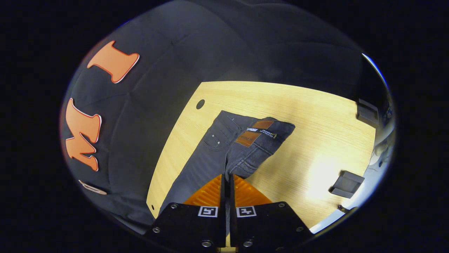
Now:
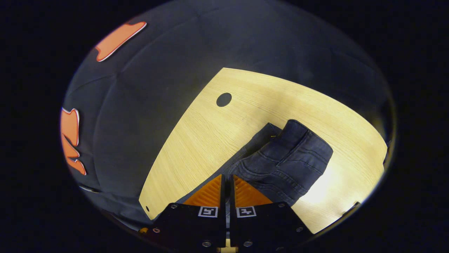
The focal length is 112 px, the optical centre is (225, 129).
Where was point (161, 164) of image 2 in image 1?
[163, 159]
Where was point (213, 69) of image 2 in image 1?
[194, 84]
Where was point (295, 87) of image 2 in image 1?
[242, 84]
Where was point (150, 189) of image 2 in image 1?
[155, 188]
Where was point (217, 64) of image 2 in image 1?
[196, 80]
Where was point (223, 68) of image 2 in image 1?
[201, 82]
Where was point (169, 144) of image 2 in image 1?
[169, 143]
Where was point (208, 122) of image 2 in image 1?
[192, 121]
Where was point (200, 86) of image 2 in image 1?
[187, 98]
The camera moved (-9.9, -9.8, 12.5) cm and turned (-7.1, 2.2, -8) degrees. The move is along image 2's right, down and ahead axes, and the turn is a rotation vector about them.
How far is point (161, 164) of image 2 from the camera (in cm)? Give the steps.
In image 1: (163, 159)
Lens distortion: too large to triangulate
Estimated depth ≈ 40.4 cm
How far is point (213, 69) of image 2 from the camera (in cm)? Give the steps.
In image 1: (194, 84)
Lens distortion: too large to triangulate
Estimated depth ≈ 39.1 cm
